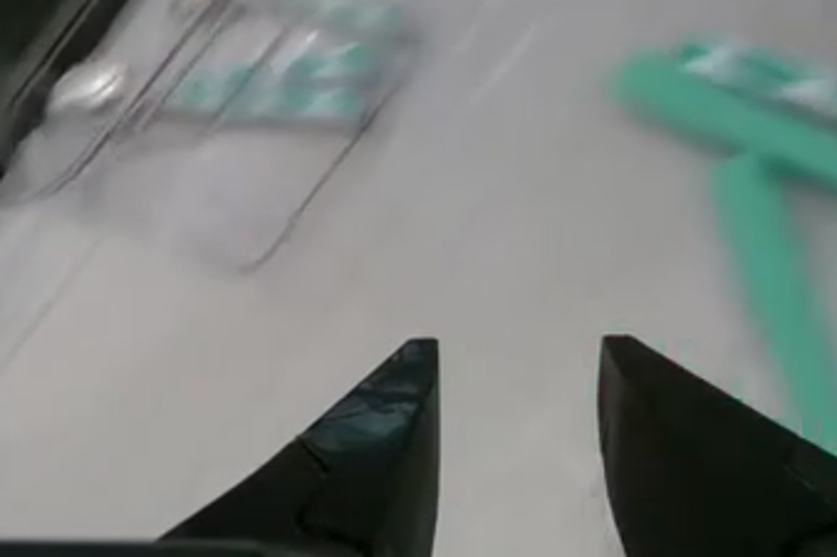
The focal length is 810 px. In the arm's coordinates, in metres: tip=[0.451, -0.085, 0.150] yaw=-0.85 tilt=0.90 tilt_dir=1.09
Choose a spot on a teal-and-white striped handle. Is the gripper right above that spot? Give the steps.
Teal-and-white striped handle: at (754, 70)
Going straight down, the gripper lands at: (688, 516)
Error right in the picture ≈ 0.043 m
Error up in the picture ≈ 0.139 m
Picture right, in the arm's axes = (cos(yaw), sin(yaw)) = (cos(-0.85), sin(-0.85)) = (0.660, -0.751)
Picture up, in the arm's axes = (-sin(yaw), cos(yaw)) = (0.751, 0.660)
Move = error right × picture right + error up × picture up = 0.043 × (0.660, -0.751) + 0.139 × (0.751, 0.660) = (0.133, 0.059) m
Target = tip + move = (0.451, -0.085) + (0.133, 0.059) = (0.584, -0.026) m
Length of the move = √(0.133² + 0.059²) = 0.145 m
Lined up (within 0.02 m)? 0.145 ≥ 0.02, so no
